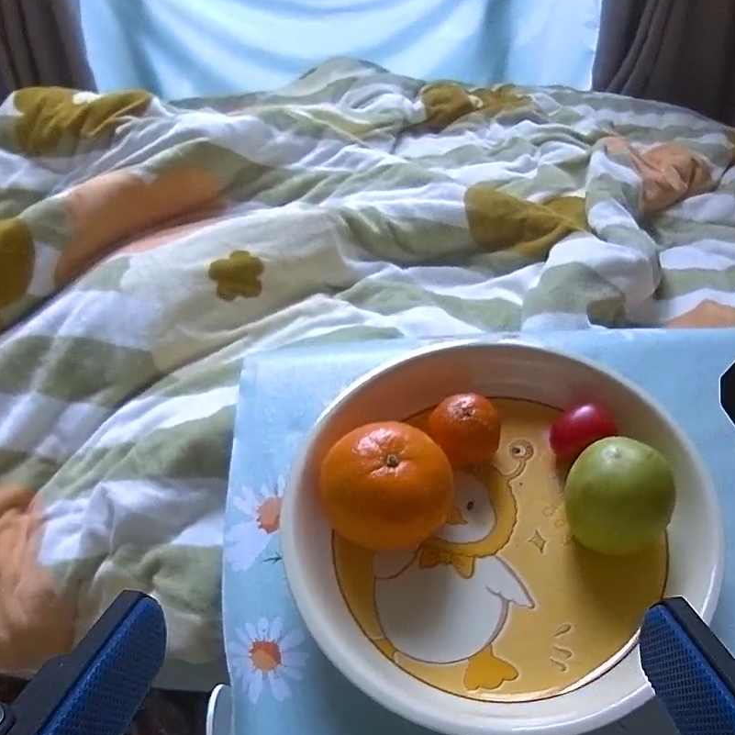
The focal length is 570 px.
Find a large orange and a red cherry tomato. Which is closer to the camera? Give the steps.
Large orange: pixel (386, 484), depth ~ 23.0 cm
Red cherry tomato: pixel (580, 427), depth ~ 27.3 cm
Depths: 23.0 < 27.3
Answer: large orange
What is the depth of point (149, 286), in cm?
60.1
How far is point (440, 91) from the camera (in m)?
1.000
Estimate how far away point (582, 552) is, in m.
0.257
